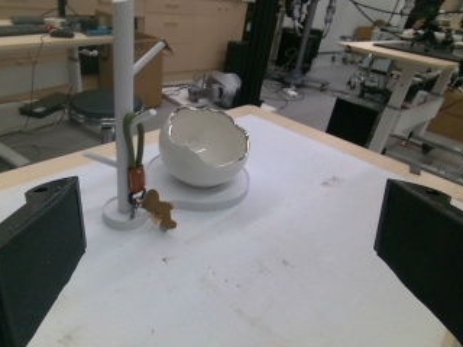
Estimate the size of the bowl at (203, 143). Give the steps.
True size: about 13.2 cm
Edges: (159, 147), (248, 147)
Apparent size = 248 - 159 = 89 px
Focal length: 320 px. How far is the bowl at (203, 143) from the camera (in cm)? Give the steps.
Depth = focal length * true size / apparent size = 320 * 13.2 / 89 = 47.5 cm
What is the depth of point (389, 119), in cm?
192.9
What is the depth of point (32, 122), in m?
2.143
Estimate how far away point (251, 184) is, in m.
0.531
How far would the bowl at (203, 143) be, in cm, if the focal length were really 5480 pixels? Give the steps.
Depth = focal length * true size / apparent size = 5480 * 13.2 / 89 = 812.8 cm
